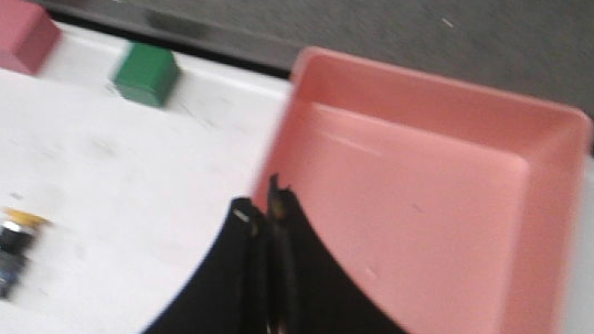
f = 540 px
Pulling the green cube at (146, 76) toward the side edge of the photo it's farthest from: left or right? Return JSON.
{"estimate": "right"}

If the arm must grab whichever item is horizontally nearer the right edge of the image, which does it take, the large pink-red cube at (17, 34) or the green cube at (146, 76)? Return JSON.
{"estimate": "the green cube"}

Would lifting the large pink-red cube at (17, 34) straight up in the picture leave it on the left side of the image? Return JSON.
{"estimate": "yes"}

If this photo were flipped left-to-right, on which side would the pink bin at (436, 184) appear, left or right? Return JSON.
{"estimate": "left"}

